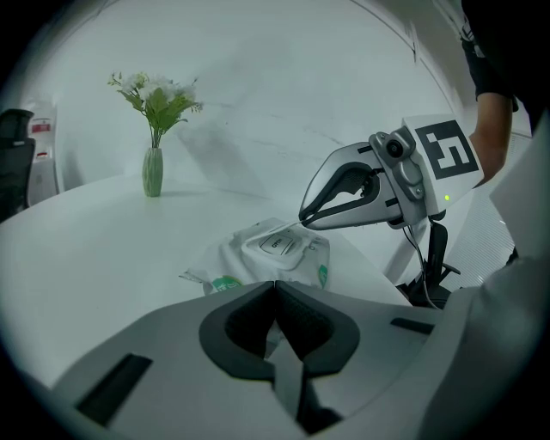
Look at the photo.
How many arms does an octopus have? An octopus has eight arms.
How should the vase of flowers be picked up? Grip the vase gently around its body and keep it upright so it doesn't tip over.
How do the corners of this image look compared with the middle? Dark and shadowed
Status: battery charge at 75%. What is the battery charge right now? The battery charge is at 75%.
Is the distance from the camera to point (272, 204) smaller than the distance from the camera to the lid at (280, 242)? No.
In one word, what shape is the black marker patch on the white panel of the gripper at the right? Square
